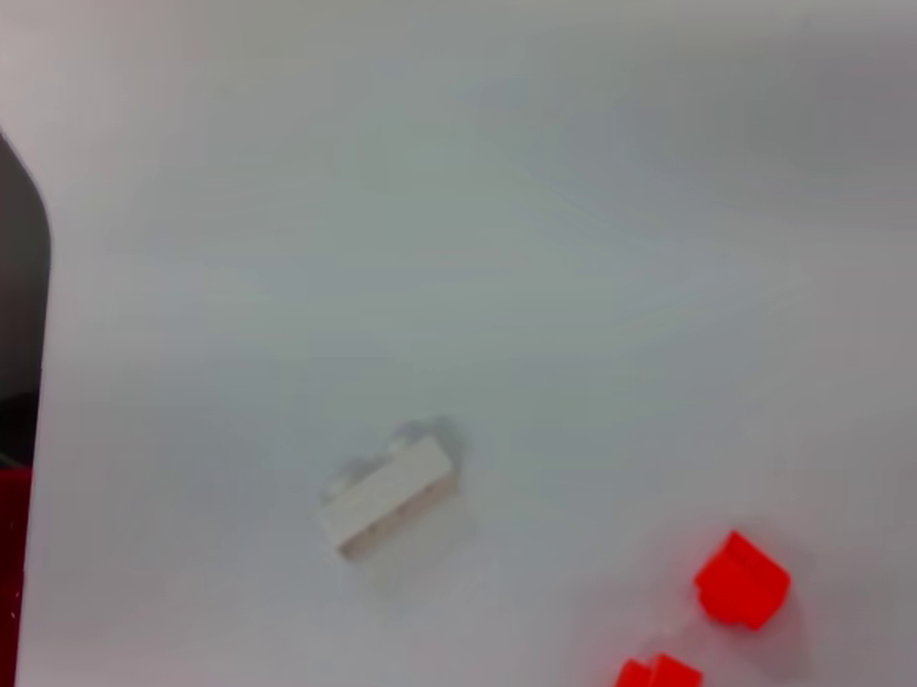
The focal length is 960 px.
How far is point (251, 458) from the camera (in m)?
0.230
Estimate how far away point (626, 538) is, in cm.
21.7
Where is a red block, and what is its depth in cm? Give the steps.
Location: (743, 584)
Edges: (716, 618), (767, 556)
Apparent size = sqrt((767 - 716)^2 + (618 - 556)^2) = 80 px
Actual size: about 1.7 cm
Distance from the camera = focal length * actual size / apparent size = 960 * 1.7 / 80 = 20.4 cm
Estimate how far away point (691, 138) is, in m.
0.251
